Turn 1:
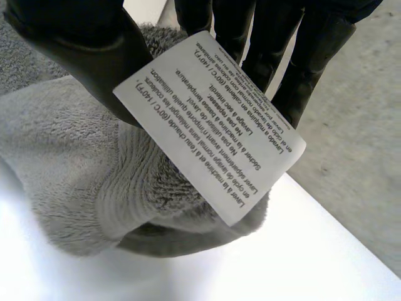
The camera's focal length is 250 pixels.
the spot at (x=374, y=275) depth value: 20.7 inches.
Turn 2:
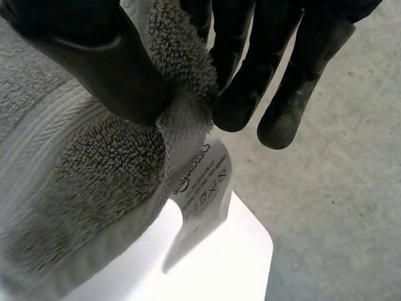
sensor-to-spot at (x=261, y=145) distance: 28.0 inches.
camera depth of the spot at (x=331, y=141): 25.1 inches.
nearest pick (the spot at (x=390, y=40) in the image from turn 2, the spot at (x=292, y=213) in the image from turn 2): The spot at (x=390, y=40) in the image from turn 2.
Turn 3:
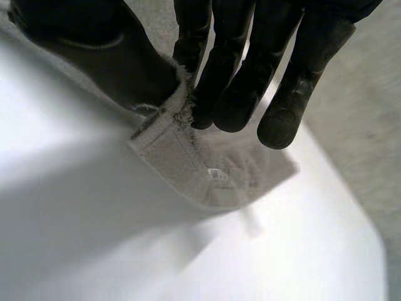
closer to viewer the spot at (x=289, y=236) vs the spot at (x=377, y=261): The spot at (x=289, y=236).
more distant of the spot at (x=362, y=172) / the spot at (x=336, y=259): The spot at (x=362, y=172).
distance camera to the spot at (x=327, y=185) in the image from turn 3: 21.4 inches.
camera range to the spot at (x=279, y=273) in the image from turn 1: 16.3 inches.
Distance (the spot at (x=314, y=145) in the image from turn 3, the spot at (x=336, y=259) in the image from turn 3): 10.9 inches.
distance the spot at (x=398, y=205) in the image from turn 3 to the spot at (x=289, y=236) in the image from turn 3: 14.4 inches.
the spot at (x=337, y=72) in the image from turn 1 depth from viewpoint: 23.6 inches.
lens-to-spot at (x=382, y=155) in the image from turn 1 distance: 22.1 inches.
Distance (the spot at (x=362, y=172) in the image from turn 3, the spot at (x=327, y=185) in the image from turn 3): 4.7 inches.
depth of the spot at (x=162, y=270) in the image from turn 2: 18.0 inches.
